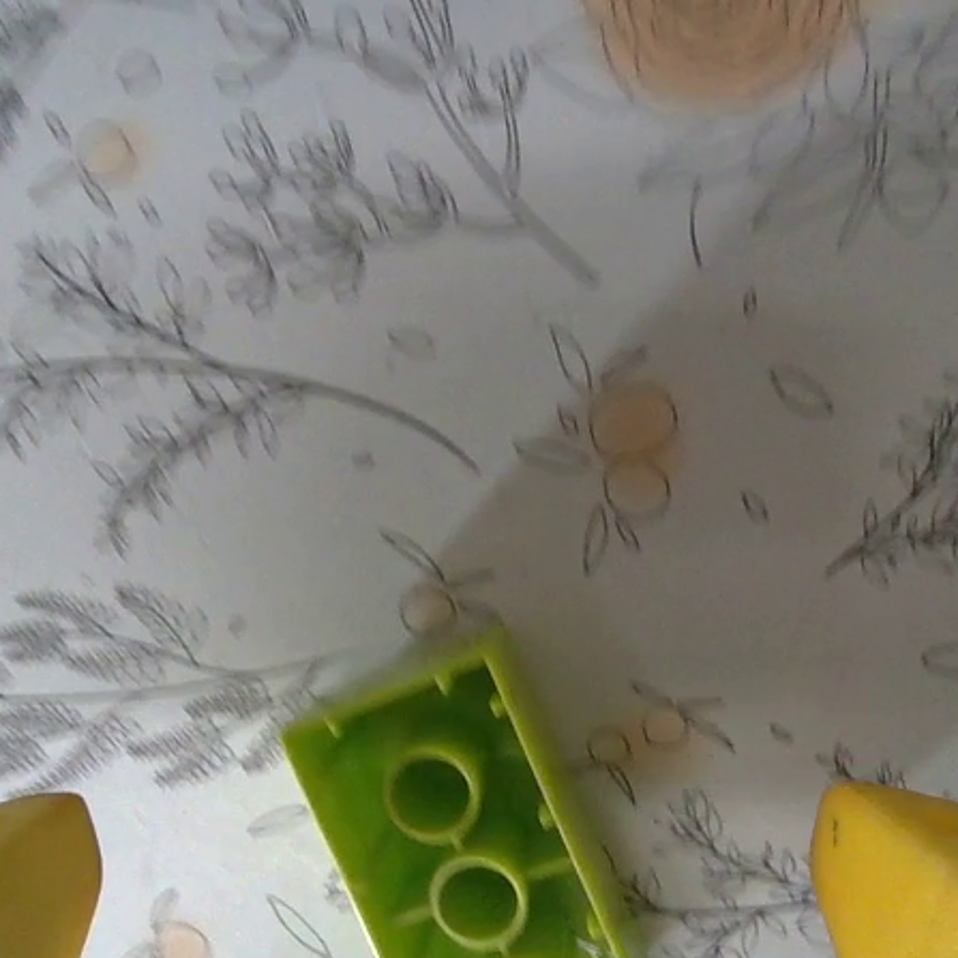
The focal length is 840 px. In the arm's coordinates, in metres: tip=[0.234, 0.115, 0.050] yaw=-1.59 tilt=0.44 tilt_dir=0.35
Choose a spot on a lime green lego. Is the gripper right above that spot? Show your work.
Lime green lego: at (479, 879)
Where the gripper would land: (478, 776)
Error right in the picture ~ -0.001 m
Error up in the picture ~ -0.016 m
Picture right, in the arm's axes = (cos(yaw), sin(yaw)) = (cos(-1.59), sin(-1.59)) = (-0.019, -1.000)
Picture up, in the arm's axes = (-sin(yaw), cos(yaw)) = (1.000, -0.019)
Move = error right * picture right + error up * picture up = -0.001 * (-0.019, -1.000) + (-0.016) * (1.000, -0.019) = (-0.016, 0.001) m
Goal = tip + move = (0.234, 0.115) + (-0.016, 0.001) = (0.218, 0.116) m
Distance to move = sqrt((-0.016)**2 + 0.001**2) = 0.016 m
Lined up (within 0.02 m)? 0.016 < 0.02, so yes
